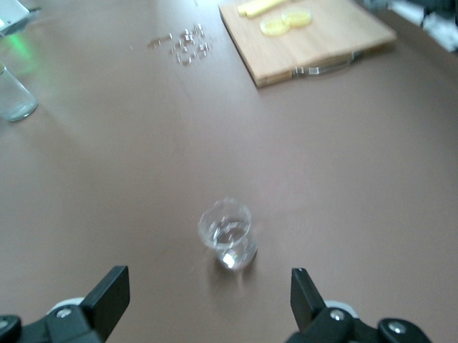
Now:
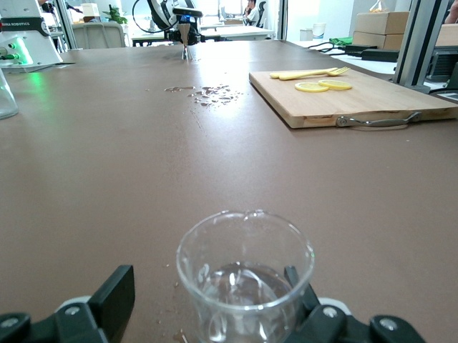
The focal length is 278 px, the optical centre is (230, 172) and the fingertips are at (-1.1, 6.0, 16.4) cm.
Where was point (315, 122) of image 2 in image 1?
[275, 79]
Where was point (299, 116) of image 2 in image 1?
[261, 77]
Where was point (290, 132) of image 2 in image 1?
[257, 91]
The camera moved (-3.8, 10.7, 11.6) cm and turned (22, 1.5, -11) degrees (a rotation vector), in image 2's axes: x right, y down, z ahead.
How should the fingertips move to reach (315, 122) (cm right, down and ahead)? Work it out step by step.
Same point in image 1: (275, 79)
Lens distortion: small
With the camera's turn undone = (275, 79) rotated by (-22, -1.5, 11) degrees = (272, 198)
Parallax in y = 198 − 122 = 76 px
Pixels from centre = 198 − 172 = 26 px
Depth = (focal length × move down − pixels from centre × move ahead) / parallax = (278 × 10.7 − 26 × 11.6) / 76 = (2974.6 − 301.6) / 76 = 2673 / 76 = 35.2 cm
Right of the camera = (x − centre x) × depth / focal length = (315 − 230) × 35.2 / 278 = 10.8 cm
Down from the camera = (y − centre y) × depth / focal length = (122 − 172) × 35.2 / 278 = -6.3 cm
From the fingertips = (right, down, depth) − fingertips = (10.8, -6.3, 35.2) − (-1.1, 6.0, 16.4) = (11.9, -12.3, 18.8) cm
Is that point where the fingertips would close? no
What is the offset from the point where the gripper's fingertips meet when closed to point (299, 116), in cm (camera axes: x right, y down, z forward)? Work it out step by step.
Same point in image 1: (261, 77)
Lens distortion: small
With the camera's turn undone = (261, 77) rotated by (-22, -1.5, 11) degrees = (259, 193)
Parallax in y = 193 − 116 = 77 px
Pixels from centre = 193 − 172 = 21 px
Depth = (focal length × move down − pixels from centre × move ahead) / parallax = (278 × 10.7 − 21 × 11.6) / 77 = (2974.6 − 243.6) / 77 = 2731 / 77 = 35.5 cm
Right of the camera = (x − centre x) × depth / focal length = (299 − 230) × 35.5 / 278 = 8.8 cm
Down from the camera = (y − centre y) × depth / focal length = (116 − 172) × 35.5 / 278 = -7.2 cm
From the fingertips = (right, down, depth) − fingertips = (8.8, -7.2, 35.5) − (-1.1, 6.0, 16.4) = (9.9, -13.2, 19.1) cm
Is that point where the fingertips would close? no
